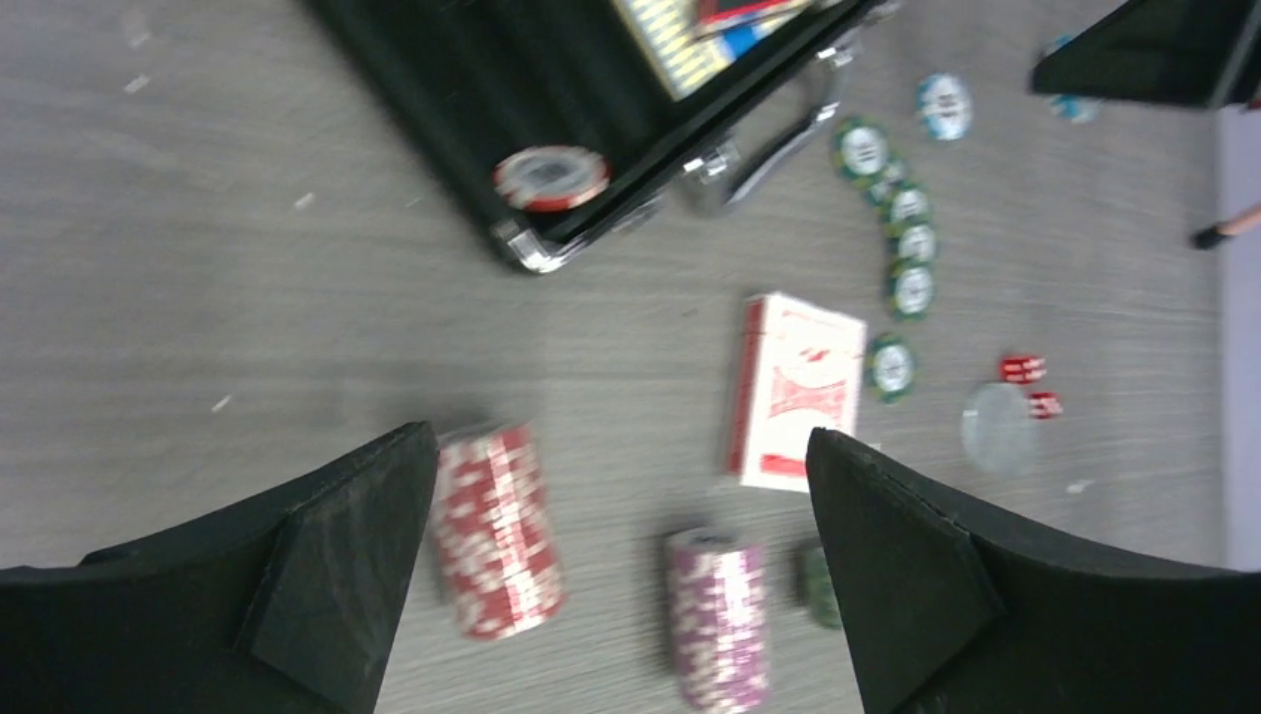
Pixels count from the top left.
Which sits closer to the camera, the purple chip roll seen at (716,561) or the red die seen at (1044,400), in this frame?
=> the purple chip roll
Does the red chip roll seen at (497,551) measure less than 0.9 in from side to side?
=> no
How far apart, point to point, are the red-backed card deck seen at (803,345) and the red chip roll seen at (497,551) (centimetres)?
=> 18 cm
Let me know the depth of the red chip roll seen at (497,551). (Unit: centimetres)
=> 21 cm
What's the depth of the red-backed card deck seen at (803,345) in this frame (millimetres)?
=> 313 mm
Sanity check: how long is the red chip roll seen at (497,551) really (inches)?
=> 3 in
